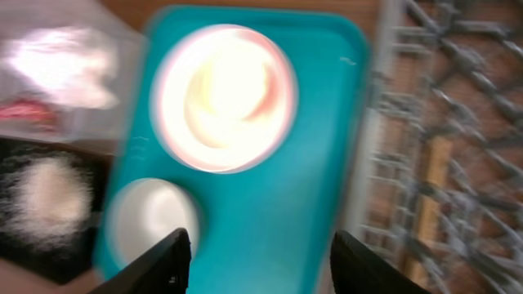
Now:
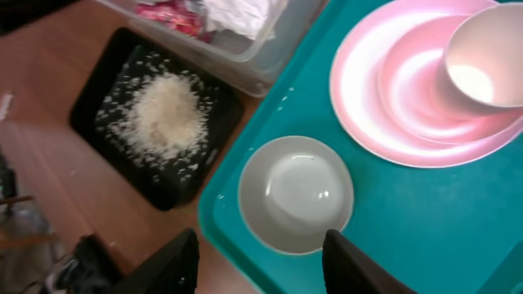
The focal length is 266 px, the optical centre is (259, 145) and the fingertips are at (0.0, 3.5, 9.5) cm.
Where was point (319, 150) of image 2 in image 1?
[163, 185]
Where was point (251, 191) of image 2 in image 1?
[130, 233]
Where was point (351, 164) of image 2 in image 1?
[201, 185]
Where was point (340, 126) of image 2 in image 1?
[176, 161]
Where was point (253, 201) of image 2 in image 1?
[134, 240]
